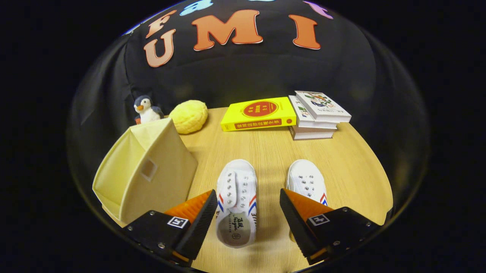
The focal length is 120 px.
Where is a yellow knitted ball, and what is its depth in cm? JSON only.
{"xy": [188, 116], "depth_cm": 39.5}
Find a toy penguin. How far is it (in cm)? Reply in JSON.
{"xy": [146, 109], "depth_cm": 42.4}
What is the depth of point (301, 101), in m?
0.438
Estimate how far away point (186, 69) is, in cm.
52.2
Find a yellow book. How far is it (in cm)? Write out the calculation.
Position in the image: (258, 113)
Edge pixels: (223, 117), (294, 110)
Size in pixels = sqrt((294 - 223)^2 + (117 - 110)^2) = 71 px
True size: about 24.5 cm
Distance from the camera = focal length * true size / size in pixels = 120 * 24.5 / 71 = 41.4 cm
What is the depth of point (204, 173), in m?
0.302
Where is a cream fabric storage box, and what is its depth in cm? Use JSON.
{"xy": [146, 172], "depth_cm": 14.5}
